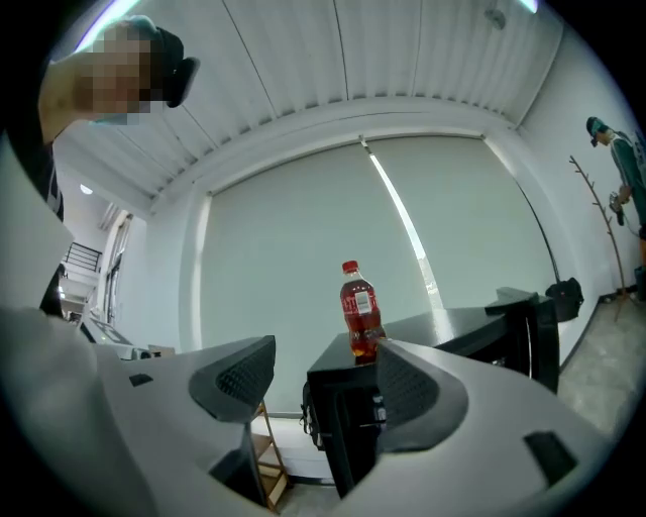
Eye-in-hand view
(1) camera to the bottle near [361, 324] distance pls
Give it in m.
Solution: 0.224 m.
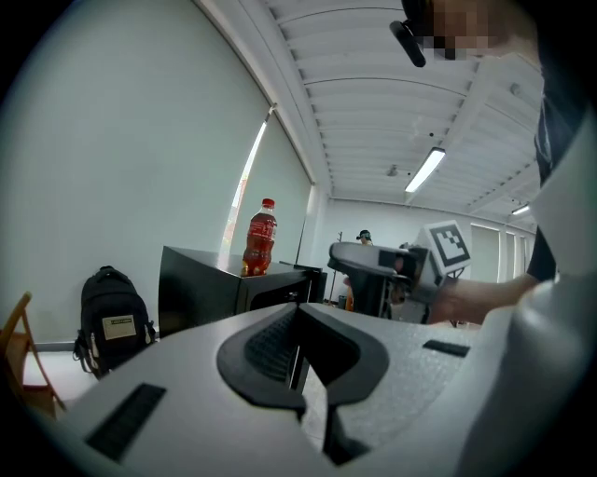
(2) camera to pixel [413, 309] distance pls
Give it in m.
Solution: 0.123 m.
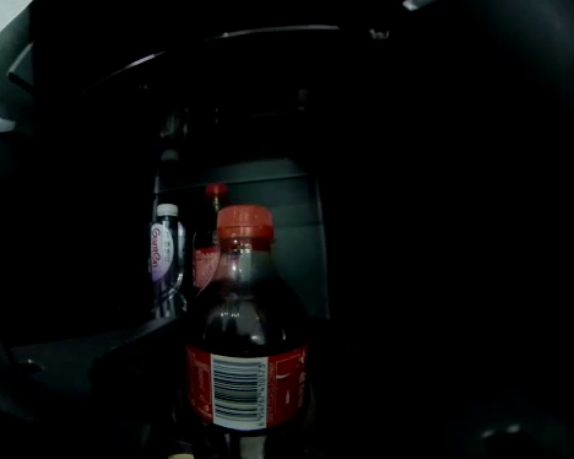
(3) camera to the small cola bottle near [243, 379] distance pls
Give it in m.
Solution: 0.055 m.
